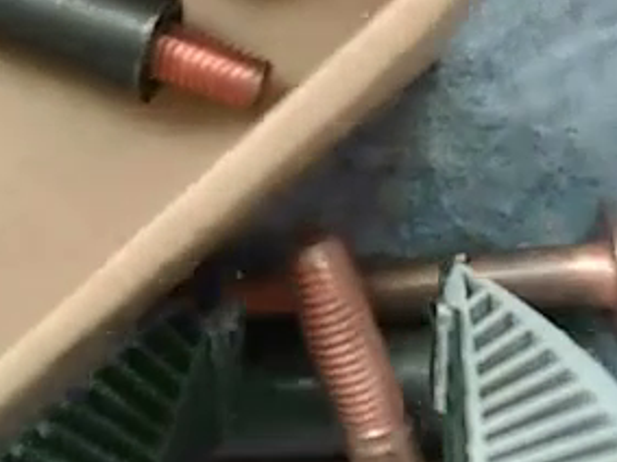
### distance from camera to the bare copper bolt near (360, 386)?
13.3 cm

### Camera distance of the spot at (22, 79)?
16.1 cm

### How do the spot at (386, 426) and the spot at (77, 334) compare, which is closer to the camera?
the spot at (77, 334)

### What's the z-distance of the spot at (206, 410) from the camera?
12.0 cm

### What distance is the spot at (458, 20) from the camera at?
11.8 cm

### I'd like the distance from the camera to the spot at (190, 51).
14.7 cm

